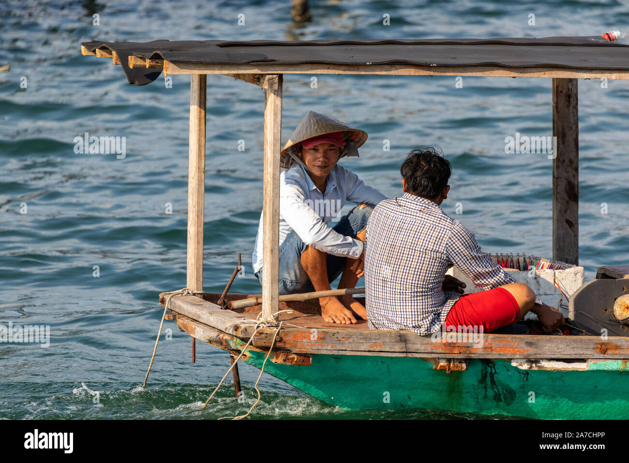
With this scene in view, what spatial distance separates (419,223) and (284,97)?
2394cm

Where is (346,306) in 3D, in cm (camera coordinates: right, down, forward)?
(21, 50, 1012)

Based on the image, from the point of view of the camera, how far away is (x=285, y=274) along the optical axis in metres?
10.0

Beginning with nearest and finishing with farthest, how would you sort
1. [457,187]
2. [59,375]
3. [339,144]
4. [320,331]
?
[320,331] < [339,144] < [59,375] < [457,187]

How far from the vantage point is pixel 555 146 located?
40.9ft

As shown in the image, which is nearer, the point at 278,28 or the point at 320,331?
the point at 320,331

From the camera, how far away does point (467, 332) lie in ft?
27.7

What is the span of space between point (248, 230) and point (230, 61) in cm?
1458

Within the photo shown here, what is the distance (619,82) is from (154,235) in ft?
47.9

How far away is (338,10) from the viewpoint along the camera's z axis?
38500mm

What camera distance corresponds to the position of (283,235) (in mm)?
10180

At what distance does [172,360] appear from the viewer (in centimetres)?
1360

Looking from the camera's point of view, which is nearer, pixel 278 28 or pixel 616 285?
pixel 616 285

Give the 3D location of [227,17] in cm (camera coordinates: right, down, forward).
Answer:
(-228, -560, 3937)

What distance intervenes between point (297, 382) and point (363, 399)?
413 mm

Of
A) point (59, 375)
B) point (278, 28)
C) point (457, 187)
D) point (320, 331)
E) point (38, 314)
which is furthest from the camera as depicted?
point (278, 28)

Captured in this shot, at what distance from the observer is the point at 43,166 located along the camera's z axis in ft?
88.1

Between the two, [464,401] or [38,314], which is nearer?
[464,401]

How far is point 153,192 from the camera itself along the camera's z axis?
24672mm

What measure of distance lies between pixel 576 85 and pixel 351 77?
21480 millimetres

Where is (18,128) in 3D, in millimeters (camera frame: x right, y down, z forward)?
(-5771, -2002, 29250)

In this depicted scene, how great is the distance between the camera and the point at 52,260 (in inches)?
783
